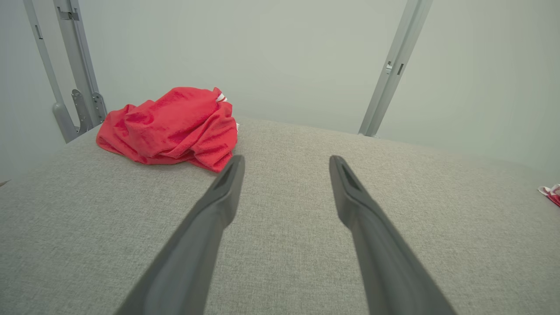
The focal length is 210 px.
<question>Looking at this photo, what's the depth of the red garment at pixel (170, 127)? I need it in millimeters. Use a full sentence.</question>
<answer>The red garment at pixel (170, 127) has a depth from the camera of 264 millimeters.</answer>
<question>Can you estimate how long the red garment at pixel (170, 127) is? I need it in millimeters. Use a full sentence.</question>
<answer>The physical length of the red garment at pixel (170, 127) comes to roughly 201 millimeters.</answer>
